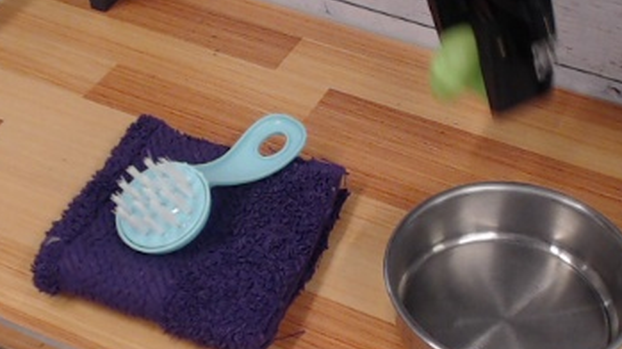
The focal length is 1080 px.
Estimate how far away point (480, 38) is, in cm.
43.0
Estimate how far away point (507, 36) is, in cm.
41.9
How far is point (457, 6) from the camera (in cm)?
47.2
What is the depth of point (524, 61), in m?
0.441
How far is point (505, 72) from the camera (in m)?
0.429
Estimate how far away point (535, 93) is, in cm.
45.3
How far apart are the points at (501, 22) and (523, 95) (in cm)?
4.6
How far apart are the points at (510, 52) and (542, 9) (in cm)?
2.0
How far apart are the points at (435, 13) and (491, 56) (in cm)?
5.9
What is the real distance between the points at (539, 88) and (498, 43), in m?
0.041
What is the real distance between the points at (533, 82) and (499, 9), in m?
0.043
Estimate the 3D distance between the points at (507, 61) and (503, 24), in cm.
1.7
